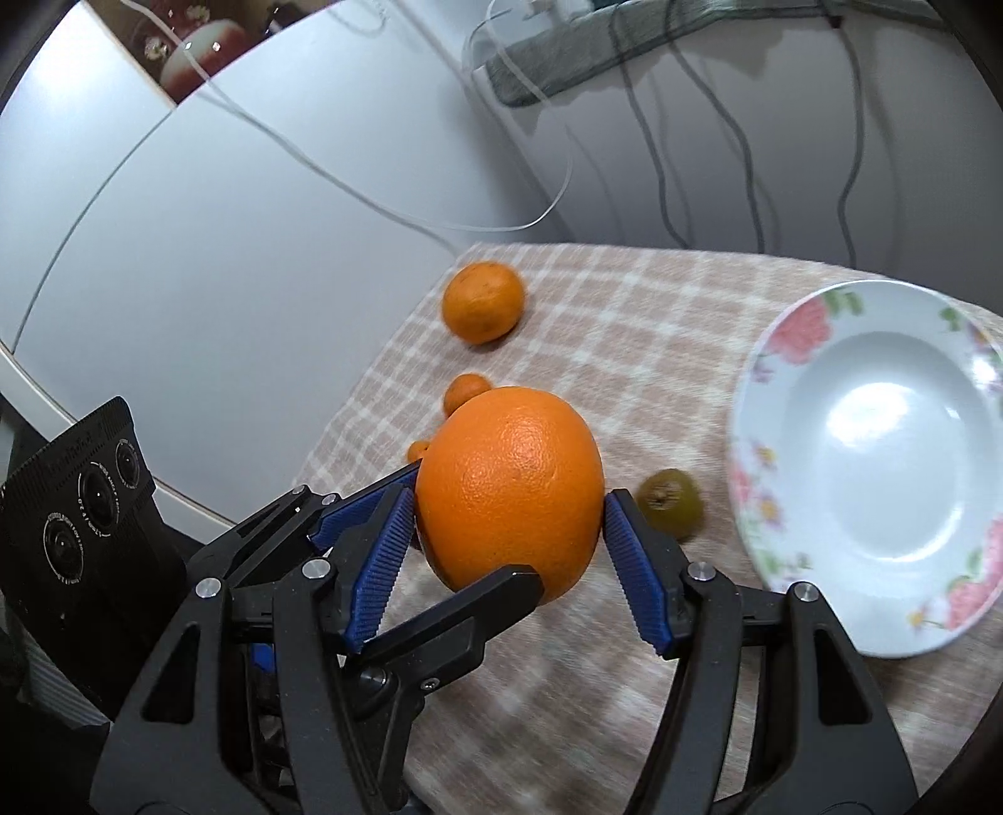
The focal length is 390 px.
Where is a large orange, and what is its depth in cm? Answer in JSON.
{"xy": [508, 481], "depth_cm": 10.2}
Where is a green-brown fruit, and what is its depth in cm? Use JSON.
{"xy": [669, 502], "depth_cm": 15.1}
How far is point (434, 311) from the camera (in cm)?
41.9
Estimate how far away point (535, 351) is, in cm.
29.5
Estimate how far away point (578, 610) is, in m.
0.167
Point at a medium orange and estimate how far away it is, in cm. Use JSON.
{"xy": [482, 301], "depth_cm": 29.4}
